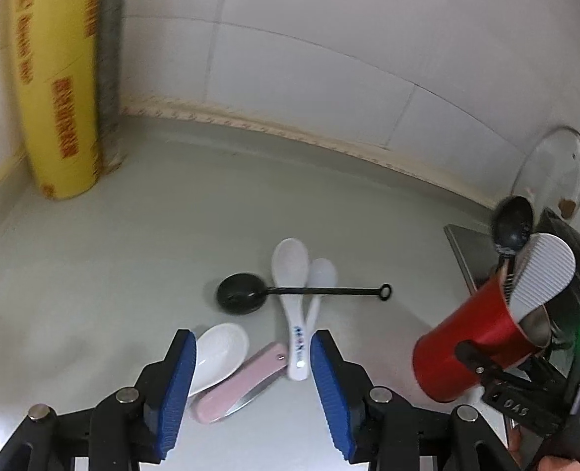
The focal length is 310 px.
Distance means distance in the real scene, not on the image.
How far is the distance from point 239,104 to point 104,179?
225 millimetres

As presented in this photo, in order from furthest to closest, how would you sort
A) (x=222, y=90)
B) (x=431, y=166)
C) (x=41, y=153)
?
(x=431, y=166) > (x=222, y=90) > (x=41, y=153)

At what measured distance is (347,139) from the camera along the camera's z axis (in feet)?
1.574

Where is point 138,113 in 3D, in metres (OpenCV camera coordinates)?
(-0.225, -0.192, 0.397)

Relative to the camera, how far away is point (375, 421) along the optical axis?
7.0cm

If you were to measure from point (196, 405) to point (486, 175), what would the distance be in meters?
0.632

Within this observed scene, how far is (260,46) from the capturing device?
36.6 cm

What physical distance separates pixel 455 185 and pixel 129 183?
564 millimetres

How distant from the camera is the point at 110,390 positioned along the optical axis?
0.613 feet

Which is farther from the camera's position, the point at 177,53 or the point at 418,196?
the point at 418,196

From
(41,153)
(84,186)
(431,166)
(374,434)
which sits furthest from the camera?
(431,166)

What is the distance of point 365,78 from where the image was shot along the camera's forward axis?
40.4 centimetres

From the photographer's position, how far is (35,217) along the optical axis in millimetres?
263

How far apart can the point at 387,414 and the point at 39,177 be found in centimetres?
39.9

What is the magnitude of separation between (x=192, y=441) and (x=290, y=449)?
0.079 metres

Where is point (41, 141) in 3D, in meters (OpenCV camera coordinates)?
(-0.261, -0.110, 0.236)

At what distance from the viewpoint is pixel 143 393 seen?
0.230 feet

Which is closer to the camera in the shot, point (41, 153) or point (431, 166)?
point (41, 153)

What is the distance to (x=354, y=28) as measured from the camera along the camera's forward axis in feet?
1.144

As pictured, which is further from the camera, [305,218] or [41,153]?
[305,218]

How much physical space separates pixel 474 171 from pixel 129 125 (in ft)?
2.060

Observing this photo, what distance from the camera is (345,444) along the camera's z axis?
6.7cm

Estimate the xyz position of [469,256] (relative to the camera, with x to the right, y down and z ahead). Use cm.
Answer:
(31.4, 3.0, 46.4)
